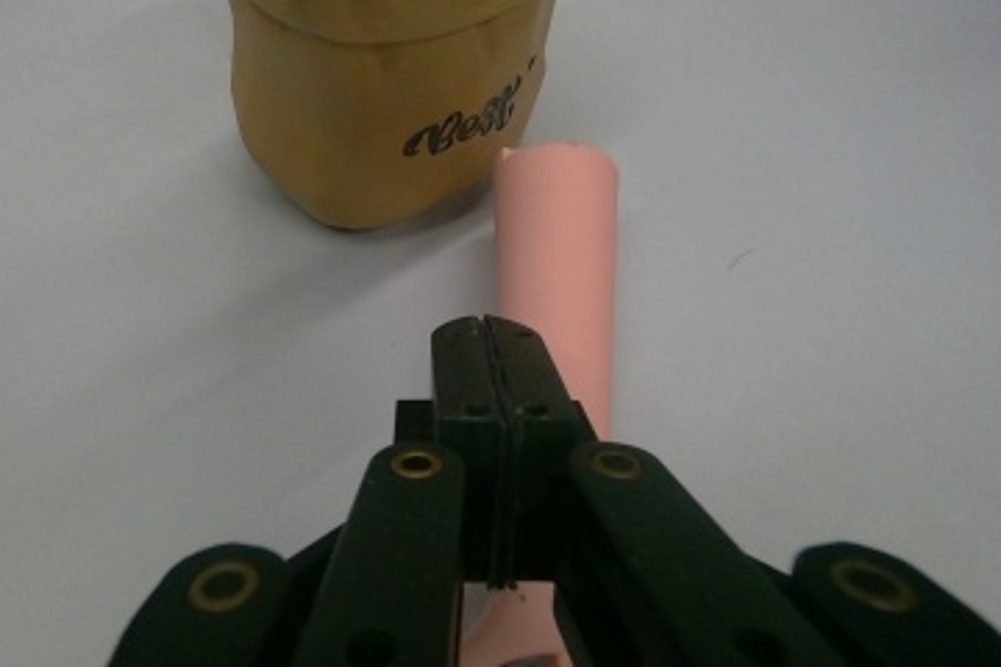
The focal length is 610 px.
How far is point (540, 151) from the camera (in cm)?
13.7
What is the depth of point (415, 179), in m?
0.150
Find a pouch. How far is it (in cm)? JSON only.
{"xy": [385, 95], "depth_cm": 12.7}
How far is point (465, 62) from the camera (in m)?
0.127
